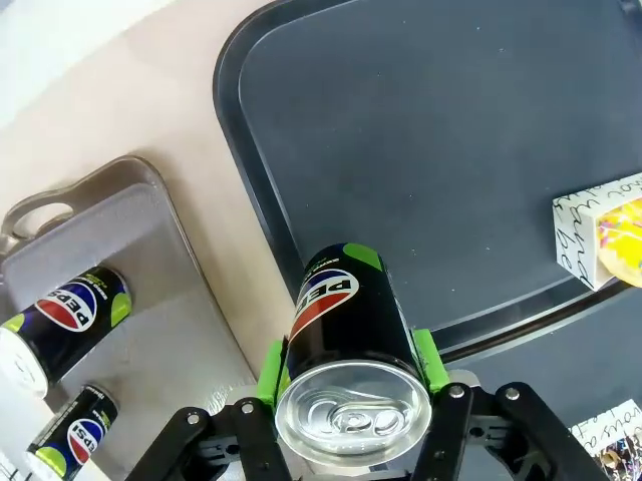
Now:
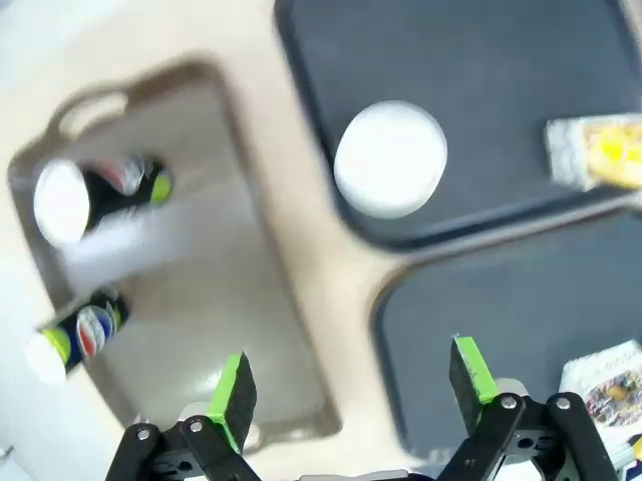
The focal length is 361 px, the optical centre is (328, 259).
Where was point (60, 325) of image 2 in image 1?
[52, 441]
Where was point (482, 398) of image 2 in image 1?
on the gripper
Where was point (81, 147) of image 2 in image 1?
[39, 252]
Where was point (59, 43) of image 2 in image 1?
out of view
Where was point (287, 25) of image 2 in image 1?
[232, 110]
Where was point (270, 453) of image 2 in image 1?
out of view
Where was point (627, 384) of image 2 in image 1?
[623, 450]
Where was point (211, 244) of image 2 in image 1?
[183, 353]
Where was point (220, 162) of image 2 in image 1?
[178, 275]
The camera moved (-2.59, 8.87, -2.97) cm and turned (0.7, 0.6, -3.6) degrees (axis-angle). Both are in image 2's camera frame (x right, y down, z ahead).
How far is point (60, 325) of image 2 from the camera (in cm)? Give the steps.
Match in image 1: (52, 441)
Lens distortion: too large to triangulate
Estimated depth ≈ 24.5 cm
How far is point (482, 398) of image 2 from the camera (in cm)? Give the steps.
Match in image 1: it moves with the camera, so can't triangulate
Estimated depth ≈ 9.4 cm
